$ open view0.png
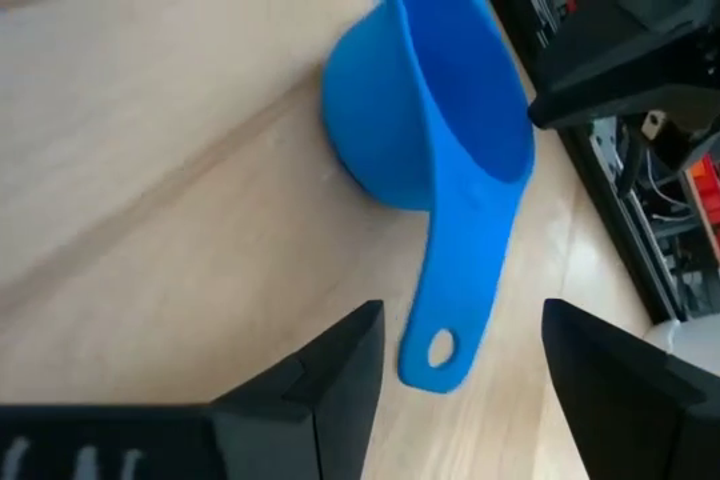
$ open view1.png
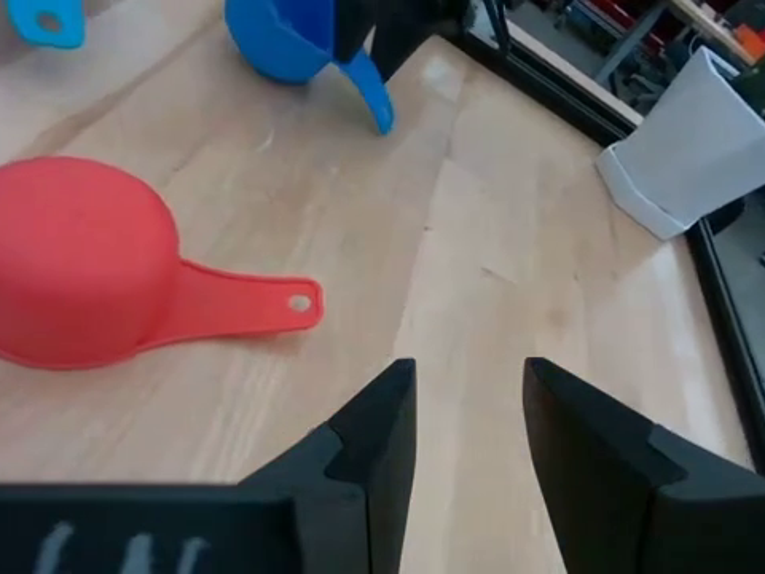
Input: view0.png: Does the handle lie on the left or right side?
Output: Right.
